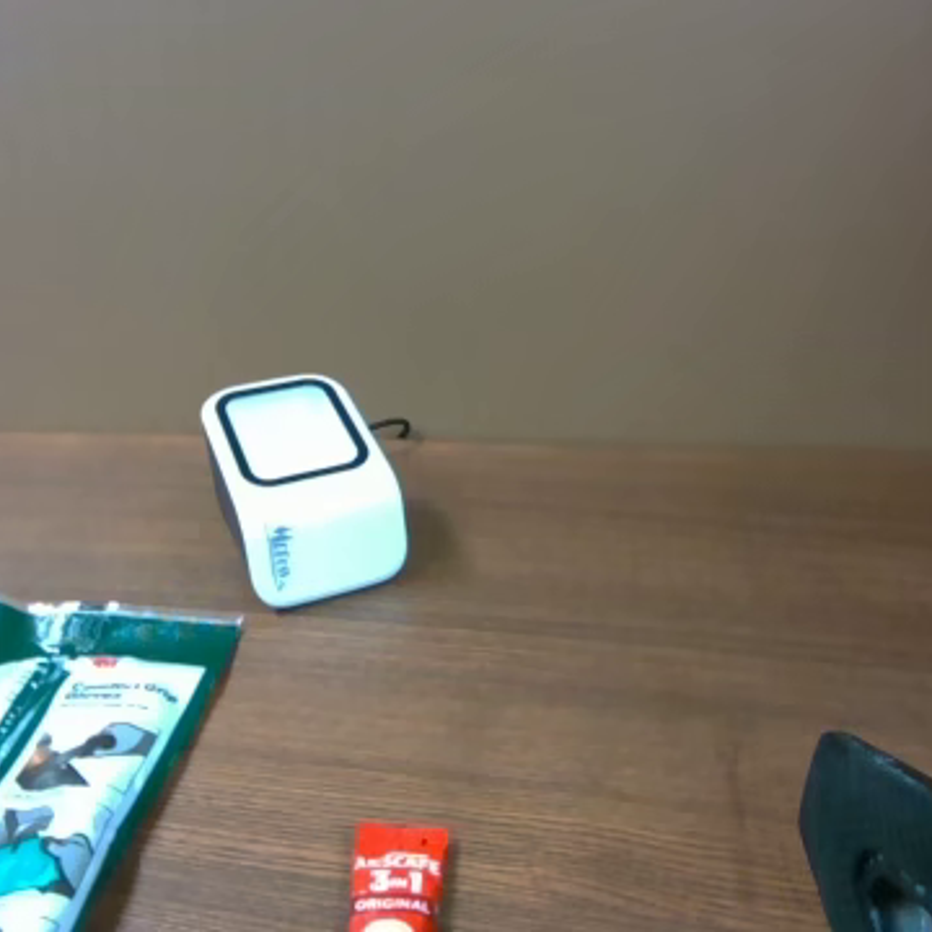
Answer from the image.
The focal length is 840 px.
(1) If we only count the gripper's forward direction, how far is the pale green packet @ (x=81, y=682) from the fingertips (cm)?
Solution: 23.4
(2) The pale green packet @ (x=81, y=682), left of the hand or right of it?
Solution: left
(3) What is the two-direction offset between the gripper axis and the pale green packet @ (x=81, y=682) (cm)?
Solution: left: 14.6 / down: 17.9
